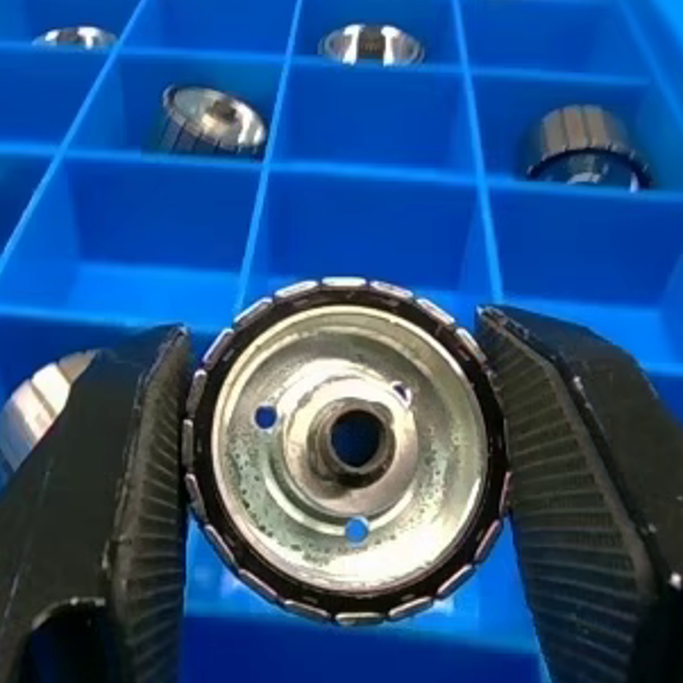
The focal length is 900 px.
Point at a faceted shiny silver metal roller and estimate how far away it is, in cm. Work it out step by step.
Location: (389, 46)
Endpoints: (323, 41), (420, 46)
Apparent size = √((420 − 323)² + (46 − 41)²) = 97 px
Physical size ≈ 3.2 cm
Depth = focal length × physical size / apparent size = 900 × 3.2 / 97 = 29.7 cm
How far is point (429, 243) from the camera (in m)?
0.226
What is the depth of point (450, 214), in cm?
21.9
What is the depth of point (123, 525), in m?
0.065
